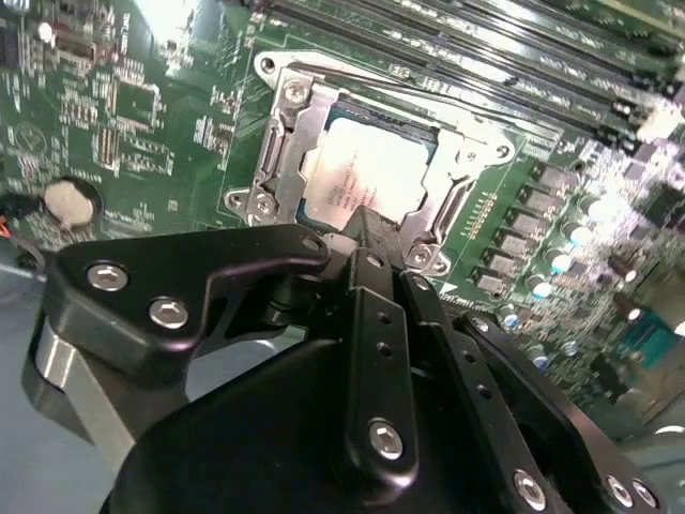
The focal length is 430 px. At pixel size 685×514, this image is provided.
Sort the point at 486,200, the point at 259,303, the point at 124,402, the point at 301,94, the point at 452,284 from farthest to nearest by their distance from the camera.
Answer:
the point at 452,284
the point at 486,200
the point at 301,94
the point at 259,303
the point at 124,402

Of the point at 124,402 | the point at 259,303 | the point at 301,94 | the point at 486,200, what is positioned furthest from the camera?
the point at 486,200

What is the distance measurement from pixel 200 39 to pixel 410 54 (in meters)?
0.07

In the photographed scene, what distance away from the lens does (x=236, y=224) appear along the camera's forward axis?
18.7cm

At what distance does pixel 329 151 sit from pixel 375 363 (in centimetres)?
10.2

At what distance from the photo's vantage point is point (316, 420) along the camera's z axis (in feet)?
0.24

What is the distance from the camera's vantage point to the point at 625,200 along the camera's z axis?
6.90 inches

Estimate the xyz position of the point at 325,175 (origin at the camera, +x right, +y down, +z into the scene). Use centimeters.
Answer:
(-0.6, -3.1, 16.7)

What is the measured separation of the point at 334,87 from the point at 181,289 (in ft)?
0.34

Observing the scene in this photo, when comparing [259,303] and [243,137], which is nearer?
[259,303]

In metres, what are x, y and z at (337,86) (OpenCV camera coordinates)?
(-0.001, -0.061, 0.154)

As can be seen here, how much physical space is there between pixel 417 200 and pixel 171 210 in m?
0.11

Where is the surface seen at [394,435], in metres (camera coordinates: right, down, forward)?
(0.008, 0.028, 0.066)

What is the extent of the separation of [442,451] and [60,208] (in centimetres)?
18.1

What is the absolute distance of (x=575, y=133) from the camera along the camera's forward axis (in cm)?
16.3

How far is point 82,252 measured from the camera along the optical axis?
74 millimetres

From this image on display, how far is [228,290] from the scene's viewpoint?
3.64 inches

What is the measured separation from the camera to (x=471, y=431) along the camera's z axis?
0.250 ft

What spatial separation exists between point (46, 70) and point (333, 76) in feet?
0.36

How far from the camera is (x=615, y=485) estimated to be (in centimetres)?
8.1

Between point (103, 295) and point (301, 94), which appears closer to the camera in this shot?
point (103, 295)

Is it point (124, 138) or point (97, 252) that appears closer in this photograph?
point (97, 252)

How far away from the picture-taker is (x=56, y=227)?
0.19 meters
